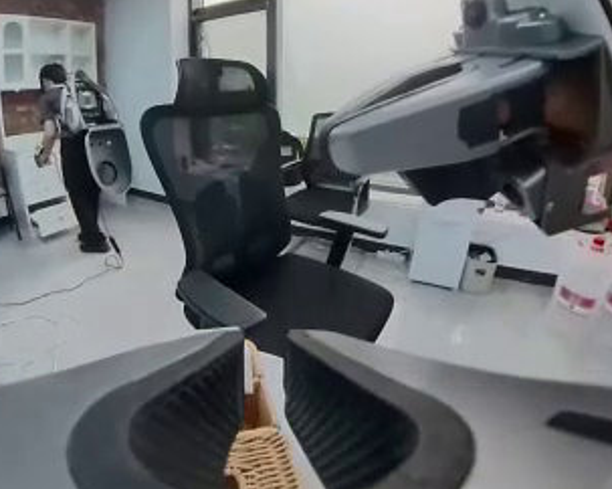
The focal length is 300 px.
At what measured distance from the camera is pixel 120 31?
2.309m

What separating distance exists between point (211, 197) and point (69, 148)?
4.760 feet

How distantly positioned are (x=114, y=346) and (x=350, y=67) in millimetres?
2380

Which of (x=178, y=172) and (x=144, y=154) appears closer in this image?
(x=178, y=172)

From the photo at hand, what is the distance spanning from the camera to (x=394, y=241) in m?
2.152

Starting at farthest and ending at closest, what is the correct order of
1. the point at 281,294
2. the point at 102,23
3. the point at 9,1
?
the point at 102,23 > the point at 9,1 > the point at 281,294

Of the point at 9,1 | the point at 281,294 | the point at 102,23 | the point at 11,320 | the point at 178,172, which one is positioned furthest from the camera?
the point at 102,23

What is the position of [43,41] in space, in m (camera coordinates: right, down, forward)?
(-2.348, -1.728, 1.718)

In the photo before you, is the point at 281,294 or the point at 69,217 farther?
the point at 69,217

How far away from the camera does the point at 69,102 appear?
1364mm

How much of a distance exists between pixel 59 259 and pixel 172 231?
921mm

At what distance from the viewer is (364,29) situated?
191.6cm

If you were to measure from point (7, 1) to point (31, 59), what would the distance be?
0.685 metres

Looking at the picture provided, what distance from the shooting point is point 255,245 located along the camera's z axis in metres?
1.047

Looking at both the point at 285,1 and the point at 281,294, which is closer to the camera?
the point at 281,294

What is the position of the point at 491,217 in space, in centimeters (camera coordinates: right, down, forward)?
(121.6, -13.7, 188.0)

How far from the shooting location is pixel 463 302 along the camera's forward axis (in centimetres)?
173.6

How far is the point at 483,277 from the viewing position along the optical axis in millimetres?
1728

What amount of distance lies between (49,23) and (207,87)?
8.684 feet

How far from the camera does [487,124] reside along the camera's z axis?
0.347 ft

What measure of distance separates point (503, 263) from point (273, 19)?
8.310 feet

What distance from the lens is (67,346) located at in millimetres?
1195

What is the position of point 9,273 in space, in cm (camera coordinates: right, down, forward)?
(-198.4, 31.0, 154.4)
